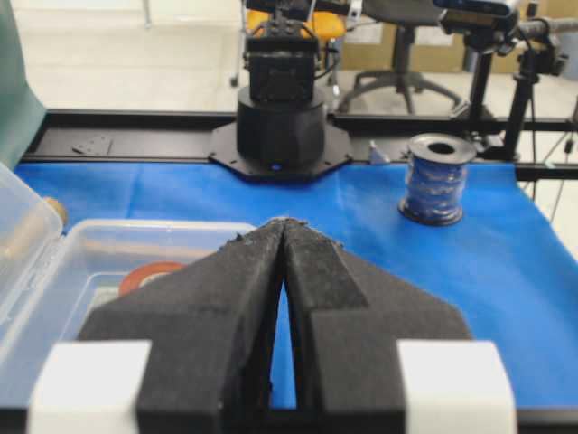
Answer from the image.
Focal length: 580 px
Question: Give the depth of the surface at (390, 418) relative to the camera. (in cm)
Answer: 8.1 cm

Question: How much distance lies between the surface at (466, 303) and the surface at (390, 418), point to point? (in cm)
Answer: 51.8 cm

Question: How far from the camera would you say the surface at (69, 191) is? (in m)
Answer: 0.729 m

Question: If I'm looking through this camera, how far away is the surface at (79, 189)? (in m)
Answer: 0.734 m

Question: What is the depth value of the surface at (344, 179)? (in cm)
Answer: 77.6 cm

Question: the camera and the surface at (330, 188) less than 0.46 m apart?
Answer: no

